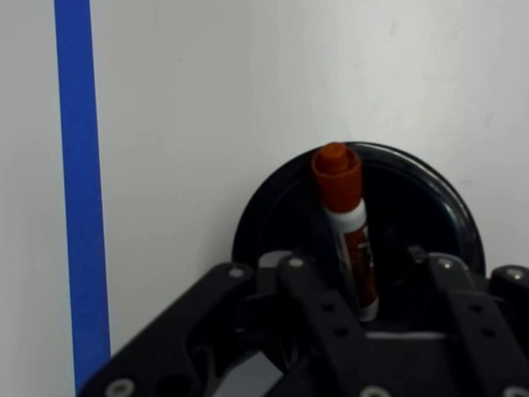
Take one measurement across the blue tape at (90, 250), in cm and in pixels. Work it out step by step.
Actual size ≈ 2.3 cm
Opposite edges: (65, 195), (101, 193)
Size in the image = √((101 - 65)² + (195 - 193)²) = 36 px
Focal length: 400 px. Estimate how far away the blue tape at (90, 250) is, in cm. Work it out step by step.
Depth = focal length · actual size / size in the image = 400 · 2.3 / 36 = 25.6 cm
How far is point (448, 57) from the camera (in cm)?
26.2
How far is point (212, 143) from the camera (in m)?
0.262
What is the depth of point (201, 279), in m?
0.117
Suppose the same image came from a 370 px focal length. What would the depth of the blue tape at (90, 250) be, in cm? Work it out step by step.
Depth = focal length · actual size / size in the image = 370 · 2.3 / 36 = 23.6 cm
